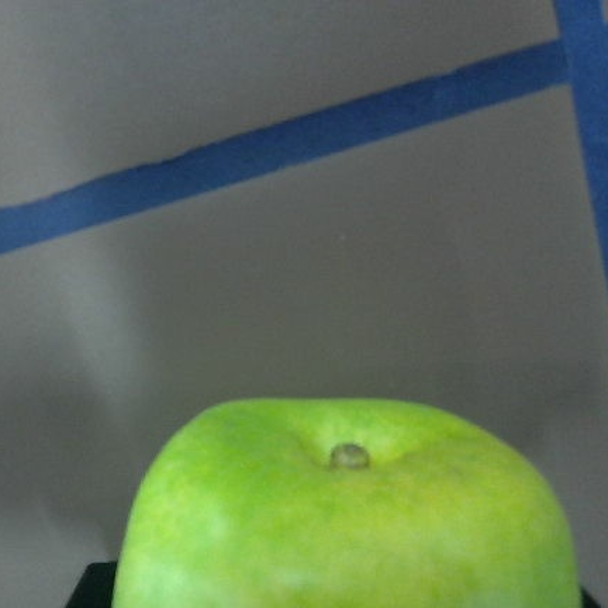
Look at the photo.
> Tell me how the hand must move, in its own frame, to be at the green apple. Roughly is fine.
Left 0 cm, up 3 cm, back 5 cm.
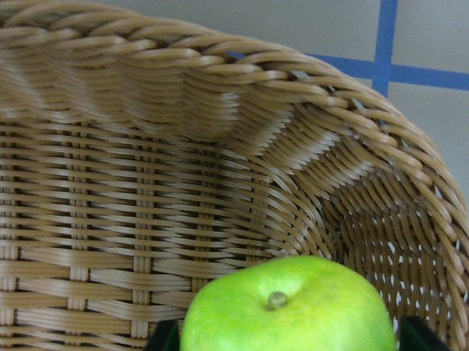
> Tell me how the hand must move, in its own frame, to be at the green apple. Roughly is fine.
Right 0 cm, up 2 cm, back 3 cm.
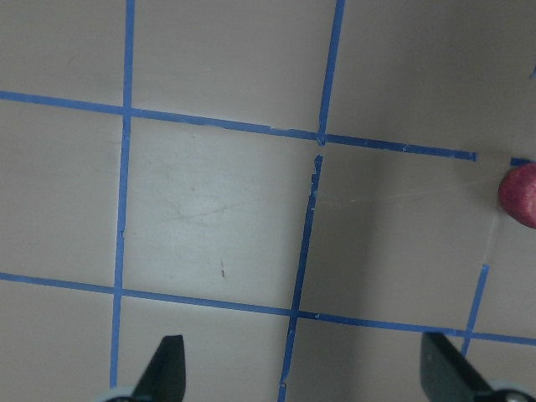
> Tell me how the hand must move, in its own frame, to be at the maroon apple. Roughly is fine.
Right 27 cm, up 5 cm, forward 30 cm.
